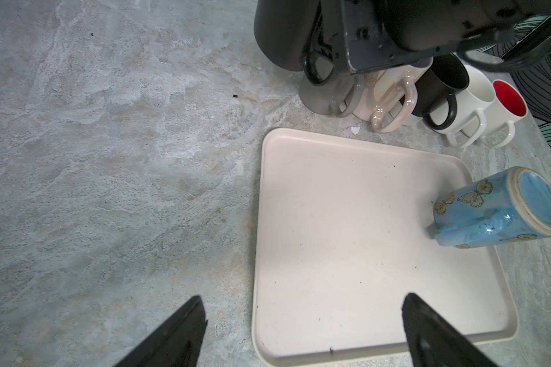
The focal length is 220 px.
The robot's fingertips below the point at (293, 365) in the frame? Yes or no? no
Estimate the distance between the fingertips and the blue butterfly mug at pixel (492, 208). 296mm
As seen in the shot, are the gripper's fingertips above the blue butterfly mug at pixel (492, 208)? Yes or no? no
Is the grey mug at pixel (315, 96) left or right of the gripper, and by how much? 19mm to the right
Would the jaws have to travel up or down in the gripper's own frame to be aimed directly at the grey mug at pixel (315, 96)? up
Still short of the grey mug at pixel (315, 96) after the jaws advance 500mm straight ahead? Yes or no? no
